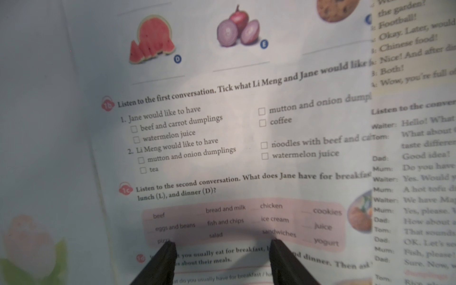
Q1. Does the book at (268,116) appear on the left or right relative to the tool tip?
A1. The book at (268,116)? right.

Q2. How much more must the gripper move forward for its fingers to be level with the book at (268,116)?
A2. 0.026 m ahead.

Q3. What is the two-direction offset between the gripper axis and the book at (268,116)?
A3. Move the gripper 0.025 m right and 0.063 m up.

